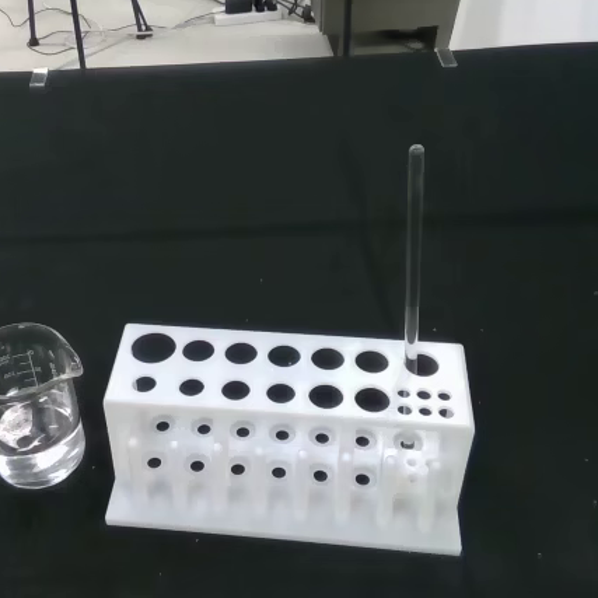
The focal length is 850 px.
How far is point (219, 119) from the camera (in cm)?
95.9
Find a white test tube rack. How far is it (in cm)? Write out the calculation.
Location: (282, 446)
Endpoints: (105, 418), (469, 451)
Size in pixels = √((469 - 105)² + (451 - 418)²) = 365 px
Physical size ≈ 22.7 cm
Distance = focal length × physical size / size in pixels = 850 × 22.7 / 365 = 52.9 cm
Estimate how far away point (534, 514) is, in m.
0.57
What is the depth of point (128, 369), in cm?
55.8
